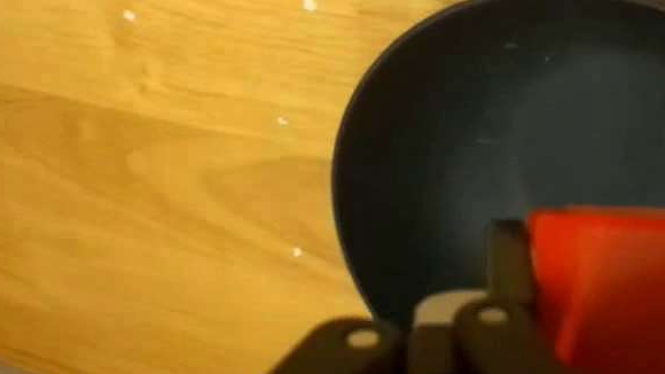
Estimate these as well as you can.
Which lies at a shorter distance from the camera: the orange-red block seen at (659, 316) or the spot at (298, 12)? Answer: orange-red block seen at (659, 316)
How do the spot at (390, 127) and the spot at (225, 166) compare, which is closer to the camera? Answer: spot at (390, 127)
Find which of the spot at (616, 321) and the spot at (361, 308) lies farther from the camera. Answer: spot at (361, 308)
Distance from the orange-red block seen at (659, 316) to the spot at (298, 12) in metres? Number only. Answer: 0.244
what is distance of the spot at (99, 249) to the camera
[metres] Number only. Answer: 0.510
What's the distance from my viewpoint to the spot at (53, 348) in metres? Number only. Answer: 0.598
From the spot at (390, 127), how far is the spot at (616, 321) in metres? Number only. Answer: 0.163
what is distance between the spot at (53, 348) and the spot at (225, 166)
[metres] Number only. Answer: 0.251
